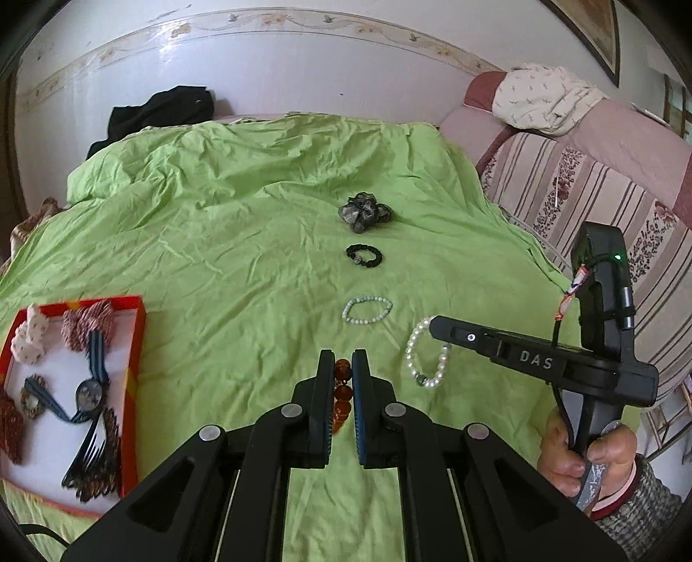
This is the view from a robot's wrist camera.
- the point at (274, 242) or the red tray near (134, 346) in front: The red tray near (134, 346).
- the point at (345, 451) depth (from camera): 197 millimetres.
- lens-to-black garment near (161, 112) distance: 470 millimetres.
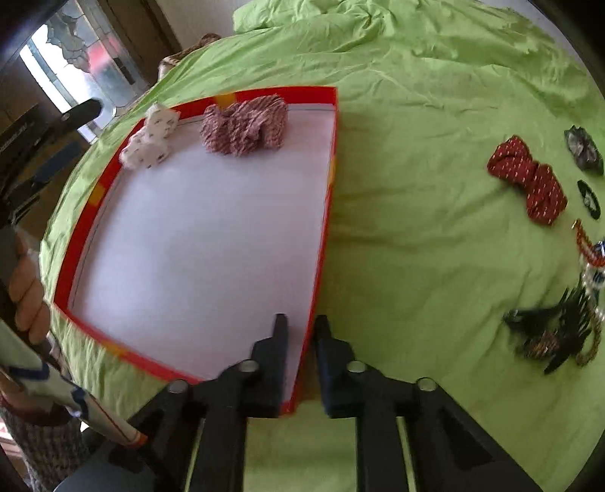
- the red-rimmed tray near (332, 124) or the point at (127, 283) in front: The point at (127, 283).
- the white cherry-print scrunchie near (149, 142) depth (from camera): 182 millimetres.
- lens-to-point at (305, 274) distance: 137 millimetres.
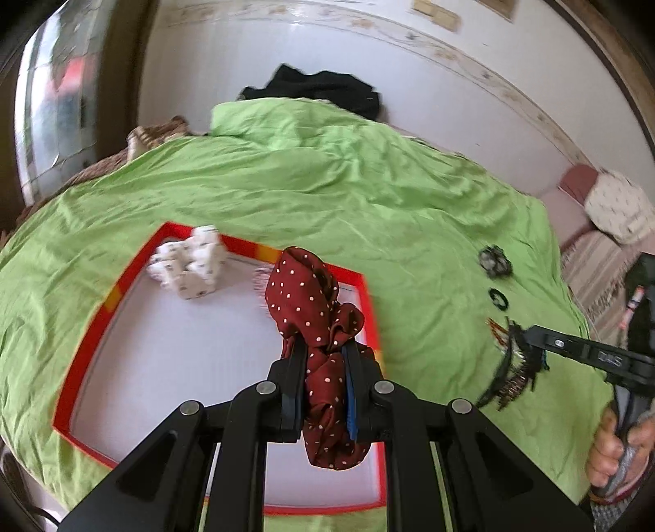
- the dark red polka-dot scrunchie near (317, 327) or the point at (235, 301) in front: The dark red polka-dot scrunchie near (317, 327).
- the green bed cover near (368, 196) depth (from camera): 561 millimetres.
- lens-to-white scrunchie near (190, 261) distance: 234 millimetres.
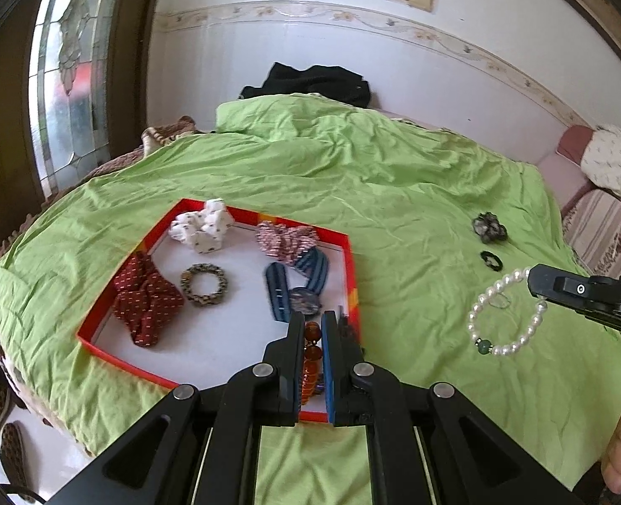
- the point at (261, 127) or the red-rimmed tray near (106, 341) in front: The red-rimmed tray near (106, 341).
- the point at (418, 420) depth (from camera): 63 millimetres.
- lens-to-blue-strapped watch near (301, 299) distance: 279 millimetres.
